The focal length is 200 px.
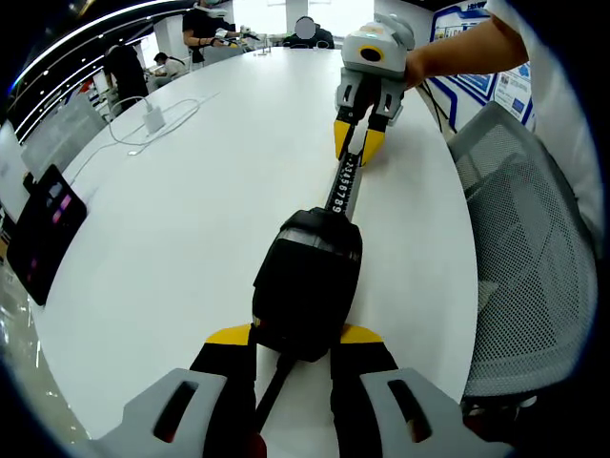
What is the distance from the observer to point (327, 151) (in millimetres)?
263

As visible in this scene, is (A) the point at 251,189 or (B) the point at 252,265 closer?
(B) the point at 252,265

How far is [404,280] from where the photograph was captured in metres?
0.165

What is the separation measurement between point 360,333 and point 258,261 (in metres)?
0.111

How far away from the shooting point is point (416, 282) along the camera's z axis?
0.163 metres

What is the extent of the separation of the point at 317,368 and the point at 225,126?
1.237ft

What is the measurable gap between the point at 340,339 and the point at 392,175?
0.731 feet

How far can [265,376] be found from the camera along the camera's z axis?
0.122m

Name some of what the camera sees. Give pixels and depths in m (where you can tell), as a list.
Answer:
- dark tablet (37, 234)
- blade (345, 187): 0.213 m

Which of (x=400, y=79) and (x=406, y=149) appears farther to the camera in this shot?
(x=406, y=149)

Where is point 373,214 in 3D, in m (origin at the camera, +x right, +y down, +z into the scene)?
(0.078, -0.019, 0.204)

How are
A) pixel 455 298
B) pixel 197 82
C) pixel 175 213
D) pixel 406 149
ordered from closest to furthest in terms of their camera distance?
pixel 455 298
pixel 175 213
pixel 406 149
pixel 197 82

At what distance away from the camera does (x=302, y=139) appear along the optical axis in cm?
27.9

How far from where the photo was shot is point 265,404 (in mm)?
106

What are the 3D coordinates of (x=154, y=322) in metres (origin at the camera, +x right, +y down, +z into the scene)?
(-0.135, 0.083, 0.139)

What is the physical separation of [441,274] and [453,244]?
46 millimetres

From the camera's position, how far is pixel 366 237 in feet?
0.621

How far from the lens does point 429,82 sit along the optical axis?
7.854ft
